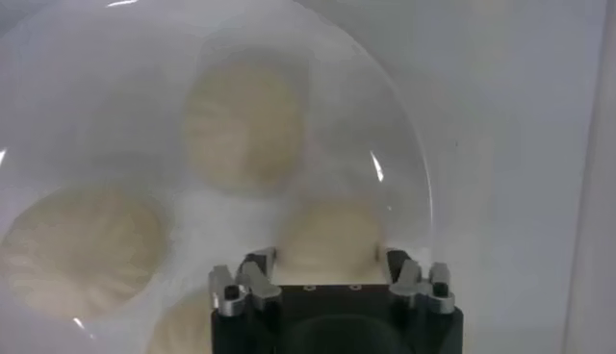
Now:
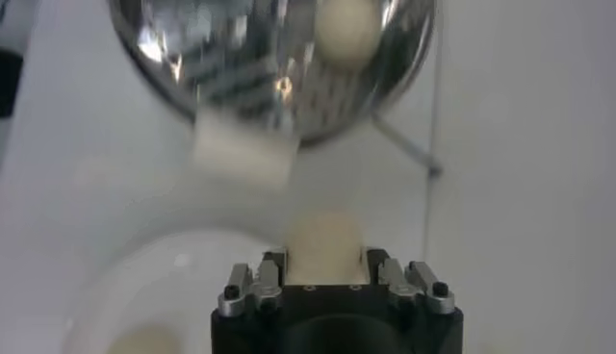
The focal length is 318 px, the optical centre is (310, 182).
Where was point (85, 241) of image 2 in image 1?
out of view
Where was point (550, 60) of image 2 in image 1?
out of view
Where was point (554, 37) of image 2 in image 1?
out of view
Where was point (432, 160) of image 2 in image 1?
out of view
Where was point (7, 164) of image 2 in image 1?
out of view
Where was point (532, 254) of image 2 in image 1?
out of view
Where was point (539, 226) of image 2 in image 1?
out of view
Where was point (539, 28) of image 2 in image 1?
out of view
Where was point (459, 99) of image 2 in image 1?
out of view
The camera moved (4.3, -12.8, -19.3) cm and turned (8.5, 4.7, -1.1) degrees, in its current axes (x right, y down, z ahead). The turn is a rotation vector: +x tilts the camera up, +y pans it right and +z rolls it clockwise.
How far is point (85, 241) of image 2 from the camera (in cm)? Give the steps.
Match in image 1: out of view, so can't triangulate
Depth: about 36.6 cm
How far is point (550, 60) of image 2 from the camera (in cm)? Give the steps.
Match in image 1: out of view, so can't triangulate
Depth: about 43.3 cm
